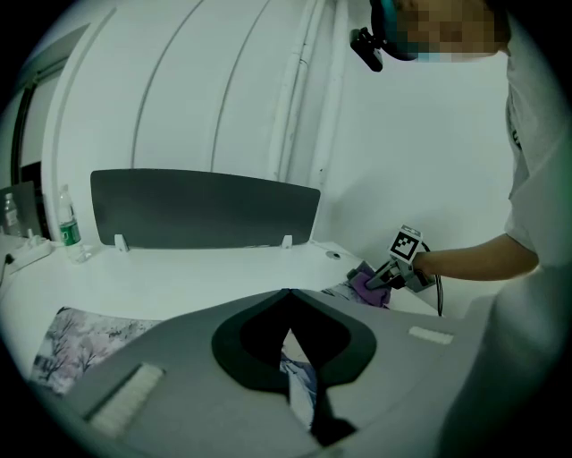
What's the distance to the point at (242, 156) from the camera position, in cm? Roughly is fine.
Approximately 47cm.
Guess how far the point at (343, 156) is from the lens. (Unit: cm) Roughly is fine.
The point at (343, 156) sits about 59cm away.
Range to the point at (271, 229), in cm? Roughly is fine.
About 49cm from the camera.
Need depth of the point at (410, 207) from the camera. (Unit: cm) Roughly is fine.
It's about 40cm away.
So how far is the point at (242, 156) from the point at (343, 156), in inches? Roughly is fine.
My estimate is 19in.
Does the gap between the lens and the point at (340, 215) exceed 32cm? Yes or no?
yes
